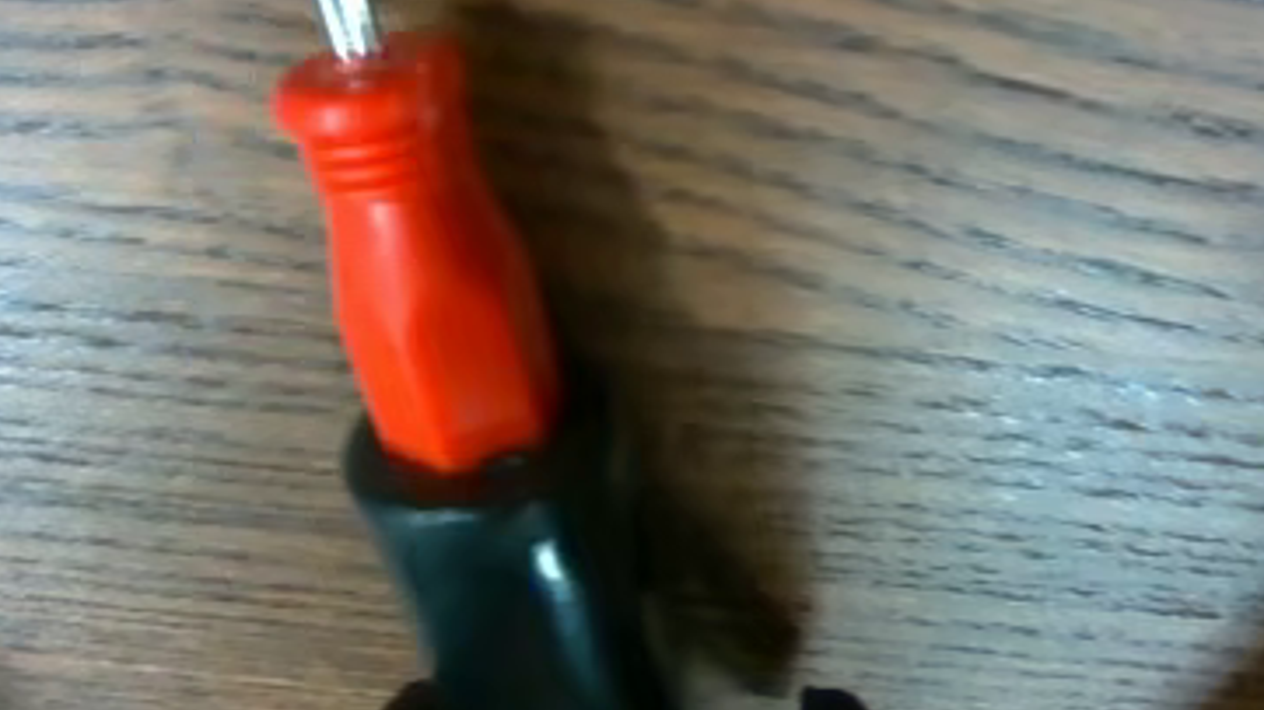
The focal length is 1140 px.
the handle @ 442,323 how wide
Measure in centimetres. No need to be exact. About 1cm.
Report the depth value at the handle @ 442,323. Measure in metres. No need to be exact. Roughly 0.07m from the viewpoint.
